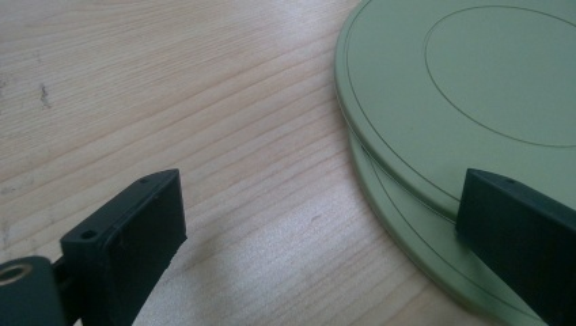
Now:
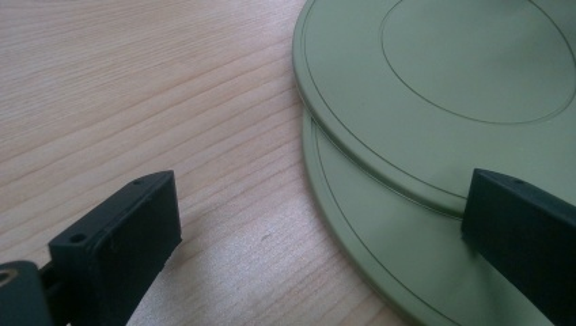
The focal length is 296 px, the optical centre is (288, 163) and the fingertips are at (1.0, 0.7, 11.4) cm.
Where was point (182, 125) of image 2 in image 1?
[234, 116]
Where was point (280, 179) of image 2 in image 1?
[327, 166]
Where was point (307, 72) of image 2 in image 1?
[347, 76]
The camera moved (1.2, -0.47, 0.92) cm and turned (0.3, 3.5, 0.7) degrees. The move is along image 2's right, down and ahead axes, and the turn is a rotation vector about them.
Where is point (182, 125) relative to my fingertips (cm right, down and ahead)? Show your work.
Same point in image 1: (234, 116)
Lens distortion: small
Corrected for the turn = (234, 116) rotated by (-0.3, -3.5, -0.7) degrees = (215, 118)
Shift in x = 215 − 182 = 33 px
Pixels from centre = 215 − 288 = -73 px
Depth = (focal length × move right − pixels from centre × move ahead) / shift = (296 × 1.2 − (-73) × 0.92) / 33 = (355.2 − (-67.16)) / 33 = 422.36 / 33 = 12.8 cm
Right of the camera = (x − centre x) × depth / focal length = (182 − 288) × 12.8 / 296 = -4.6 cm
Down from the camera = (y − centre y) × depth / focal length = (125 − 163) × 12.8 / 296 = -1.6 cm
Offset = (right, down, depth) − fingertips = (-4.6, -1.6, 12.8) − (1.0, 0.7, 11.4) = (-5.6, -2.3, 1.4) cm
Would the fingertips close on that exact spot? no
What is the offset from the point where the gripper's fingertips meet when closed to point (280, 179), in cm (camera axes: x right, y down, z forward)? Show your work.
Same point in image 1: (327, 166)
Lens distortion: small
Corrected for the turn = (327, 166) rotated by (-0.3, -3.5, -0.7) degrees = (309, 167)
Shift in x = 309 − 280 = 29 px
Pixels from centre = 309 − 288 = 21 px
Depth = (focal length × move right − pixels from centre × move ahead) / shift = (296 × 1.2 − 21 × 0.92) / 29 = (355.2 − 19.32) / 29 = 335.88 / 29 = 11.6 cm
Right of the camera = (x − centre x) × depth / focal length = (280 − 288) × 11.6 / 296 = -0.3 cm
Down from the camera = (y − centre y) × depth / focal length = (179 − 163) × 11.6 / 296 = 0.6 cm
Offset = (right, down, depth) − fingertips = (-0.3, 0.6, 11.6) − (1.0, 0.7, 11.4) = (-1.3, -0.1, 0.2) cm
Would the fingertips close on that exact spot? yes
